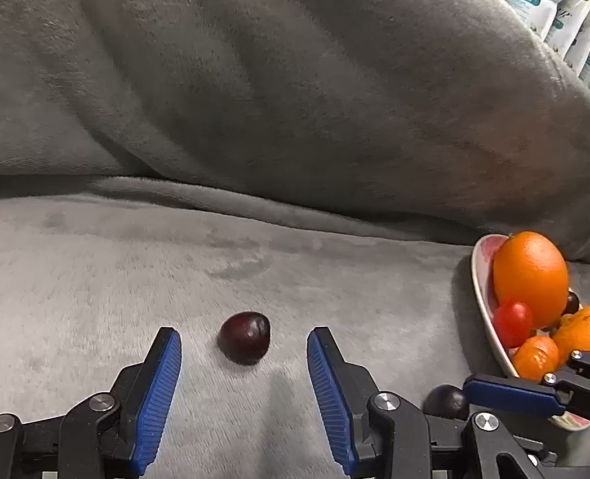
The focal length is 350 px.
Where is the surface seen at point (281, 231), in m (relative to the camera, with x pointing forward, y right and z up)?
(0.223, -0.009, 0.005)

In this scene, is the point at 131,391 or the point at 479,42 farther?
the point at 479,42

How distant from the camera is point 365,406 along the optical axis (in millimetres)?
79

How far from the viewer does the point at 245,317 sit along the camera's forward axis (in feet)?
0.498

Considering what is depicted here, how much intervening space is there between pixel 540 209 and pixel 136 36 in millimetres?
371

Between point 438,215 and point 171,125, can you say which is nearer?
point 171,125

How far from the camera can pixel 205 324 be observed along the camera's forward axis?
159 millimetres

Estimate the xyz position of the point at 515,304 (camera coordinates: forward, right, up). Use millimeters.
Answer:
(203, 155, -43)

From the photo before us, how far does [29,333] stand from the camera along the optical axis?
0.389 ft

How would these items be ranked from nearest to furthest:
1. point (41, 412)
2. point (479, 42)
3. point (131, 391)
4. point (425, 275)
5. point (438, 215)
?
point (131, 391)
point (41, 412)
point (479, 42)
point (425, 275)
point (438, 215)

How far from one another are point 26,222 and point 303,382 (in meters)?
0.179

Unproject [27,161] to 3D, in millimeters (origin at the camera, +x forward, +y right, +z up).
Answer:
(154, -154, 48)

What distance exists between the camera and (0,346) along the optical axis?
107 millimetres

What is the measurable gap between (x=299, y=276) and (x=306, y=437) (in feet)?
0.304

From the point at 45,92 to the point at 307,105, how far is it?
0.149 meters

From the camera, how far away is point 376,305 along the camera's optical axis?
20.6 cm

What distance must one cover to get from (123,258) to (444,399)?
0.602ft

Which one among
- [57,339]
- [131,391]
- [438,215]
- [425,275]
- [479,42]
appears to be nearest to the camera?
[131,391]

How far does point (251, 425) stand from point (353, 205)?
0.540 ft

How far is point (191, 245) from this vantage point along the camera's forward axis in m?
0.190

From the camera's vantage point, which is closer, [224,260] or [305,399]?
[305,399]

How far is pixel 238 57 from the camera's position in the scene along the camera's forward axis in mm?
153

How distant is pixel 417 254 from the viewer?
10.16 inches
